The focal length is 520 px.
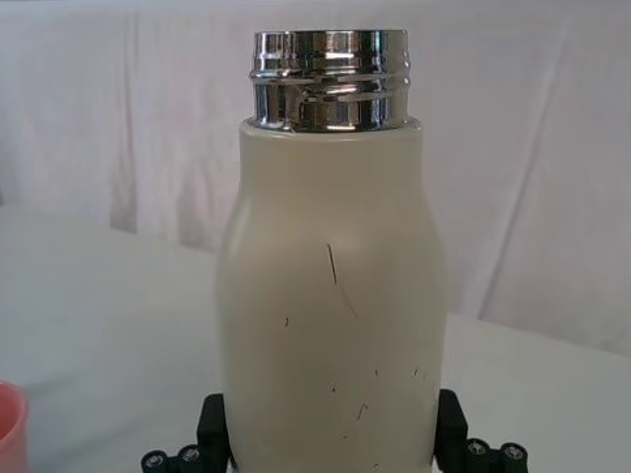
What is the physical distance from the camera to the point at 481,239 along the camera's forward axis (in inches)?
21.25

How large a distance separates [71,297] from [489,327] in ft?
1.385

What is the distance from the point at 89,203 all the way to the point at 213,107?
30.0 cm

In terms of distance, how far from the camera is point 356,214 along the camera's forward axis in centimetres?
12.2

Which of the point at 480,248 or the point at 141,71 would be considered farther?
the point at 141,71

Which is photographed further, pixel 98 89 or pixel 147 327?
pixel 98 89

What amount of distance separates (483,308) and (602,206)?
0.515ft

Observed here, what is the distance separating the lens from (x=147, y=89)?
0.701 m

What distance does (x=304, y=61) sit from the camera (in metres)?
0.117

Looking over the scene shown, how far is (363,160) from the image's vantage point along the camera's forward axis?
0.392 feet

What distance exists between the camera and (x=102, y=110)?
2.457ft

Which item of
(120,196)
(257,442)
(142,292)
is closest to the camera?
(257,442)

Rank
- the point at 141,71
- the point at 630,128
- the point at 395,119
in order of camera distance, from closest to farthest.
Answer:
the point at 395,119, the point at 630,128, the point at 141,71

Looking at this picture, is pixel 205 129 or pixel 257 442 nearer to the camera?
pixel 257 442

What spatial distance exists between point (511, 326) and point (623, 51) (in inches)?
11.12

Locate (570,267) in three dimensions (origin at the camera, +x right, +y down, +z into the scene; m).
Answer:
(0.252, 0.031, 0.508)

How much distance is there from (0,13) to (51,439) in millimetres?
743

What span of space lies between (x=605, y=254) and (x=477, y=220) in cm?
12.3

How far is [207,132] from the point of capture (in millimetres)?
673

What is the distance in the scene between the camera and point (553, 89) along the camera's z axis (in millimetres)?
478

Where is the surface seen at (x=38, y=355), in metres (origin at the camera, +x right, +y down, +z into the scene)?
(-0.229, 0.098, 0.419)

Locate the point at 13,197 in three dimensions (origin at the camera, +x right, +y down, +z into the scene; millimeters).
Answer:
(-535, -69, 900)

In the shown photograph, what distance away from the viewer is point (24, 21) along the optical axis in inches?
30.46
